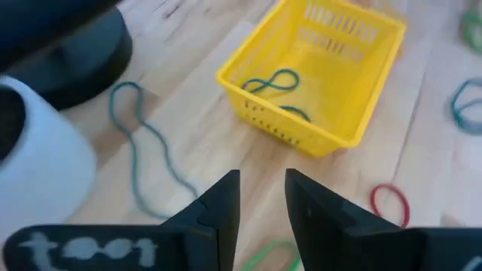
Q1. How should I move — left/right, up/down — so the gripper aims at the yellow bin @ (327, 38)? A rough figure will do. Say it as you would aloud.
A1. Right by eight centimetres, up by seven centimetres

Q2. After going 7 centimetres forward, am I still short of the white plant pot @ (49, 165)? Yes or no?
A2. No

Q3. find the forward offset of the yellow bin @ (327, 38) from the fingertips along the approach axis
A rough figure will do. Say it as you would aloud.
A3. Nineteen centimetres

